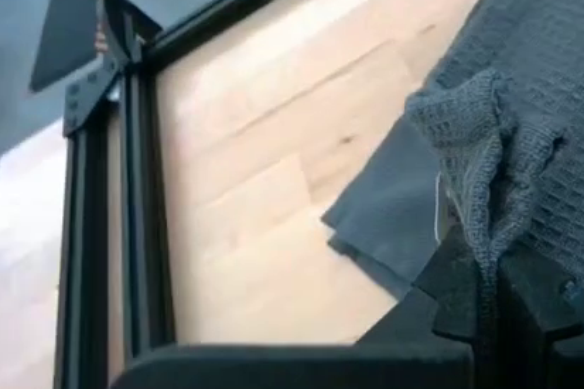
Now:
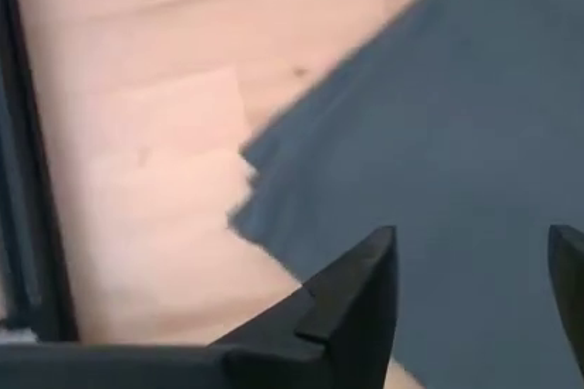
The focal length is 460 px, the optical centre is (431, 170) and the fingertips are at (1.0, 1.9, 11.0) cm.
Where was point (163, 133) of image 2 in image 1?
[248, 219]
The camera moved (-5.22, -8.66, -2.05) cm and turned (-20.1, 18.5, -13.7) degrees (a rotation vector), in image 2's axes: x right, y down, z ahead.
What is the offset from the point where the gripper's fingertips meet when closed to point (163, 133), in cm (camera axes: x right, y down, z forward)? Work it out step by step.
In image 1: (248, 219)
Lens distortion: small
With the camera's turn undone = (248, 219) rotated by (20.1, -18.5, 13.7) degrees = (41, -32)
Shift in y = -32 - 133 = -165 px
Pixels from centre = -32 - 170 = -202 px
Depth = (focal length * move down - pixels from centre * move ahead) / shift = (460 * (-8.66) - (-202) * (-2.05)) / (-165) = (-3983.6 - 414.1) / (-165) = -4397.7 / (-165) = 26.7 cm
Right of the camera: about -15.8 cm
Down from the camera: about -2.1 cm
From the fingertips = (right, down, depth) - fingertips = (-15.8, -2.1, 26.7) - (1.0, 1.9, 11.0) = (-16.8, -4.0, 15.7) cm
Between the fingers? no
